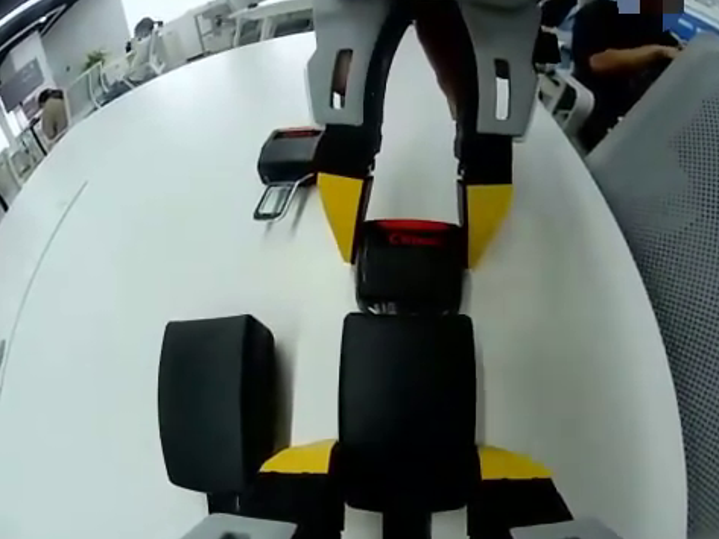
Compute the depth of the spot at pixel (281, 354) in camera coordinates.
=> The spot at pixel (281, 354) has a depth from the camera of 0.157m.
Compute the depth of the spot at pixel (613, 163) in camera coordinates.
=> The spot at pixel (613, 163) has a depth from the camera of 0.196m.
Compute the depth of the spot at pixel (674, 261) in camera coordinates.
=> The spot at pixel (674, 261) has a depth from the camera of 0.140m.
Compute the depth of the spot at pixel (172, 479) in camera coordinates.
=> The spot at pixel (172, 479) has a depth from the camera of 0.108m.
Compute the depth of the spot at pixel (137, 286) in camera coordinates.
=> The spot at pixel (137, 286) has a depth from the camera of 0.195m.
Compute the depth of the spot at pixel (389, 137) in camera coordinates.
=> The spot at pixel (389, 137) has a depth from the camera of 0.252m.
Tell me the distance between the spot at pixel (137, 286) and the spot at pixel (613, 163).
=> The 3D distance between the spot at pixel (137, 286) and the spot at pixel (613, 163) comes to 0.385m.
